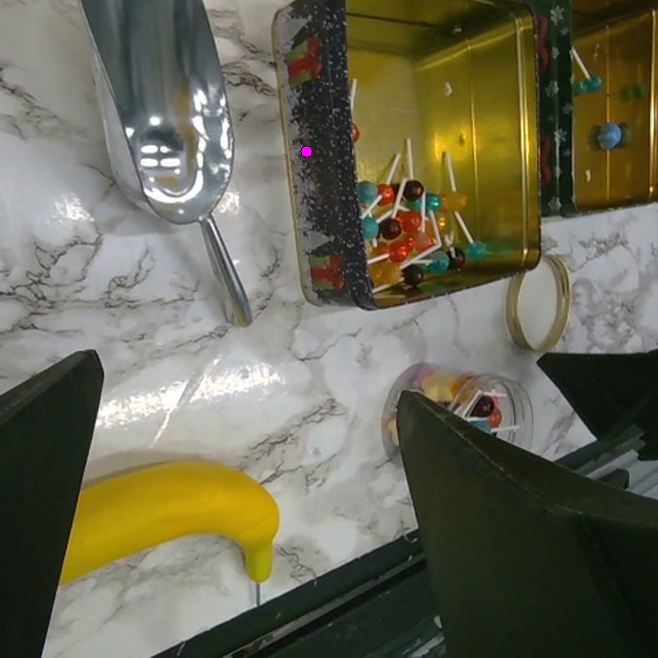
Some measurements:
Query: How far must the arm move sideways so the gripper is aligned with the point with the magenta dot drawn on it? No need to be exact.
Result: right 3 cm
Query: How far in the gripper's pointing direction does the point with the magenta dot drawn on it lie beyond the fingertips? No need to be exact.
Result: approx. 18 cm
